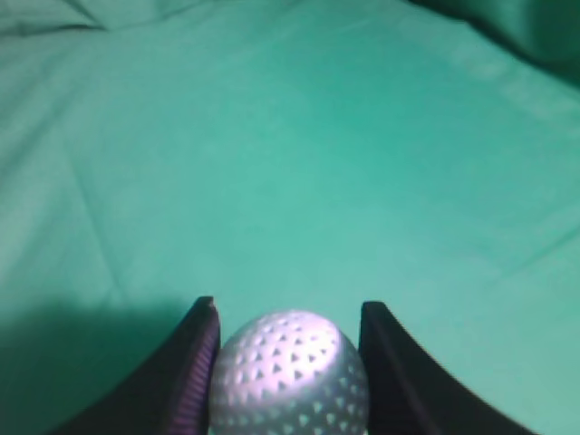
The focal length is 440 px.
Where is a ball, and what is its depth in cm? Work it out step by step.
Pixel: (288, 375)
Opposite edges: (214, 372), (364, 372)
Span in pixels = 364 - 214 = 150 px
Actual span: about 3.3 cm
Depth = focal length * actual span / span in pixels = 440 * 3.3 / 150 = 9.7 cm
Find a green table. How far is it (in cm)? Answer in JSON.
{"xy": [299, 163], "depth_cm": 27.9}
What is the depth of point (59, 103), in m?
0.326
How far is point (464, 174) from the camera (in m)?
0.268
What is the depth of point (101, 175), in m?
0.279
